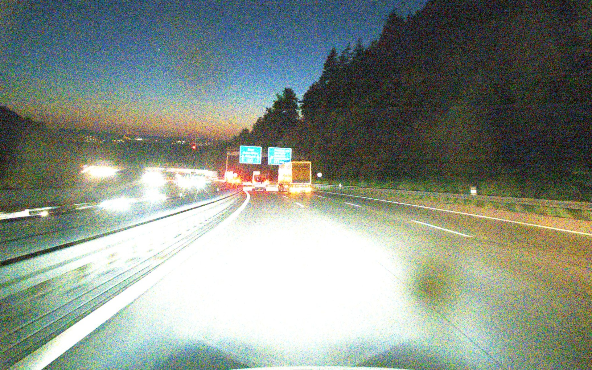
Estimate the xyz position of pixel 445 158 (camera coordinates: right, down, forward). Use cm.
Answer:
(1262, -197, 4343)

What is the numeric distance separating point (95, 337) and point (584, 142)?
2661 centimetres

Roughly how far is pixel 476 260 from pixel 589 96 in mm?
19463

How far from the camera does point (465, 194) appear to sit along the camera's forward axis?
1359 inches

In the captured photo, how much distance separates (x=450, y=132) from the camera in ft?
145

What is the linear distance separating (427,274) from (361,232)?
7.21 metres

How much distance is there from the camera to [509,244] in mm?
12485

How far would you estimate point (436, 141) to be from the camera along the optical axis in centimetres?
4576

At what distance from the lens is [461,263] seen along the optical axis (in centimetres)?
953

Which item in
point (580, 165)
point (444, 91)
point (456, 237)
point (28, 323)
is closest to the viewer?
point (28, 323)

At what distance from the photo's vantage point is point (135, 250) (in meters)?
10.8

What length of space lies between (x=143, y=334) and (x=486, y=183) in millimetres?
33682

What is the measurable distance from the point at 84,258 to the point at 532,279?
6.84 m

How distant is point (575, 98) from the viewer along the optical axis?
85.9 feet

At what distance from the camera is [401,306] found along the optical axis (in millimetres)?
6286

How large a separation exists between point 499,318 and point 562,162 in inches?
966

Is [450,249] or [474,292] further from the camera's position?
[450,249]

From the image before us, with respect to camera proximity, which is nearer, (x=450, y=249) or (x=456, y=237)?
(x=450, y=249)

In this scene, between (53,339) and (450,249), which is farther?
(450,249)

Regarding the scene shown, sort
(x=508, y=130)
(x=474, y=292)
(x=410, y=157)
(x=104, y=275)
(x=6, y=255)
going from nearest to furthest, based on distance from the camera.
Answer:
1. (x=6, y=255)
2. (x=474, y=292)
3. (x=104, y=275)
4. (x=508, y=130)
5. (x=410, y=157)

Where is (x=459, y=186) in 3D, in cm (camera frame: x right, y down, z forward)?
(1290, 31, 4056)

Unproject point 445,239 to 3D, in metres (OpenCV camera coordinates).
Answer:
(3.94, 1.50, 13.60)

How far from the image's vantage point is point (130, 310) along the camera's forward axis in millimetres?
6175
